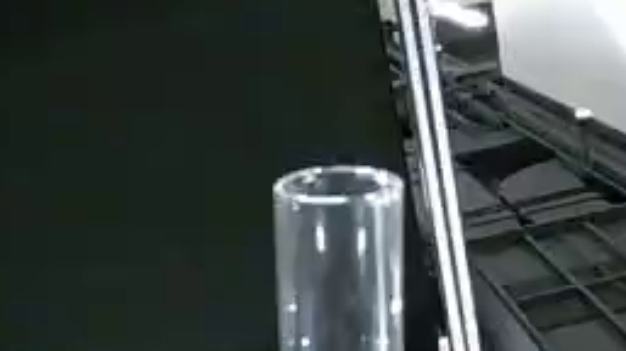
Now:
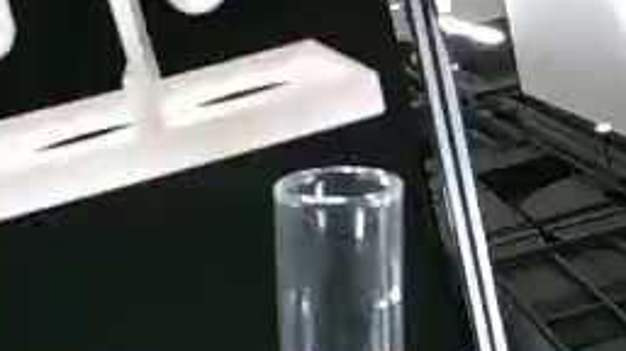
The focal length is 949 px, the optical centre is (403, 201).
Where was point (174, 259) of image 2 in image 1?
[142, 201]
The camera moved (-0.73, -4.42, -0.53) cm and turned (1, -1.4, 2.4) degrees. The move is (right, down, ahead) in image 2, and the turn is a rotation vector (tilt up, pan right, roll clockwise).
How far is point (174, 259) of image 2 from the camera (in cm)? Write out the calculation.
In image 1: (142, 201)
Lens distortion: small
With the camera's turn undone = (142, 201) rotated by (-1, 1.4, -2.4) degrees = (167, 228)
Shift in y = 228 - 259 = -31 px
Pixels from centre = 228 - 201 = 27 px
Depth = (focal length * move down - pixels from centre * move ahead) / shift = (949 * (-4.42) - 27 * (-0.53)) / (-31) = (-4194.58 - (-14.31)) / (-31) = -4180.27 / (-31) = 134.8 cm
